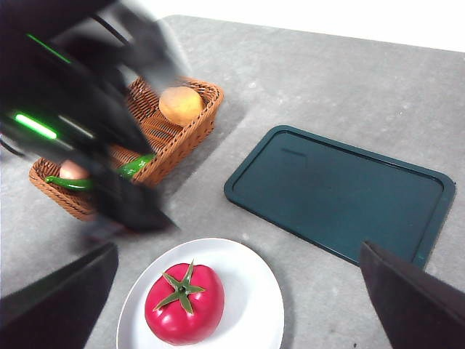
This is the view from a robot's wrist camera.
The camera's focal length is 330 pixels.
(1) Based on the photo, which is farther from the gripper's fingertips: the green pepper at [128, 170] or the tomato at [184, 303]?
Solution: The green pepper
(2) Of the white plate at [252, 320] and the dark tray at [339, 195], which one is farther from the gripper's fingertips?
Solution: The dark tray
